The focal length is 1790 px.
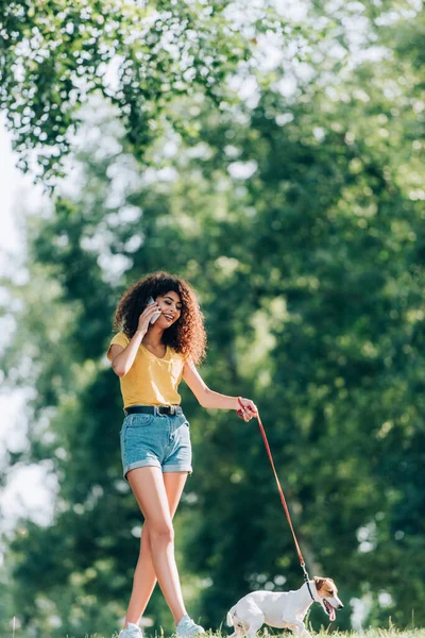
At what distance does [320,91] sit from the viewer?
116ft

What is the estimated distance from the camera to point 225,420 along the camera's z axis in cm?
4286

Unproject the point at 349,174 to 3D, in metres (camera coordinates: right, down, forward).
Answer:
(2.67, -2.82, 34.97)

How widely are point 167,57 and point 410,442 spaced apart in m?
17.5

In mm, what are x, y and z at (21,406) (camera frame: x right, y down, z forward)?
(-6577, 3023, 61649)

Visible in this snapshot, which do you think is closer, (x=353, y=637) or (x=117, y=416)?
(x=353, y=637)

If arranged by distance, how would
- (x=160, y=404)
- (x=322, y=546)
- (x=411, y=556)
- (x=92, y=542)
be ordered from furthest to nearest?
(x=92, y=542), (x=322, y=546), (x=411, y=556), (x=160, y=404)

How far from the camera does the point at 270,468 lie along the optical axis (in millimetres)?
39612

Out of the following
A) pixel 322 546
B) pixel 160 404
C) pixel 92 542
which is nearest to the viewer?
pixel 160 404

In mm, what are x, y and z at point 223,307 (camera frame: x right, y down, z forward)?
(248, -248, 39747)

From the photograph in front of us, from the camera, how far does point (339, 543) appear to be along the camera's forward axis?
40468mm

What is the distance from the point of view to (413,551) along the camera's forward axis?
33100 millimetres

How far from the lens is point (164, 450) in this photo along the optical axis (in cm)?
1082

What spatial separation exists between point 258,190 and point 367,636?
2575 cm

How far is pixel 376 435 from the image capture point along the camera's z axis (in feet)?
121

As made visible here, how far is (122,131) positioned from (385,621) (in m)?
13.8

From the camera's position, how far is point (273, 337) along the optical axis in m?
41.0

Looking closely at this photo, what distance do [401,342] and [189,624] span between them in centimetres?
2286

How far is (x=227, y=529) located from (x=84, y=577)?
949 centimetres

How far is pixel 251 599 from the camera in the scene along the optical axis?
10855 millimetres

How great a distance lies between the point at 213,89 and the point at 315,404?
1902cm

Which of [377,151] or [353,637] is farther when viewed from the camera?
[377,151]

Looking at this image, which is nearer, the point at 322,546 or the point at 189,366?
the point at 189,366
